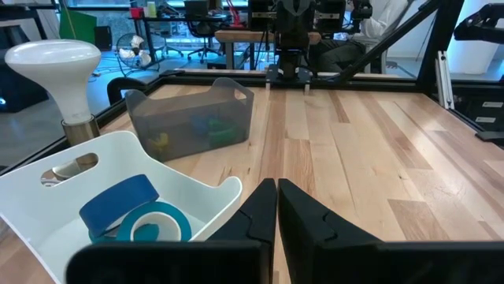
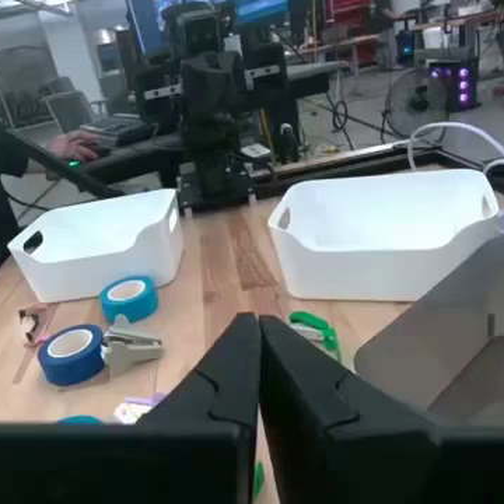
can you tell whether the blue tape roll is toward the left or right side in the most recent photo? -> Left.
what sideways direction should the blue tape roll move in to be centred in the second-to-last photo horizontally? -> Right.
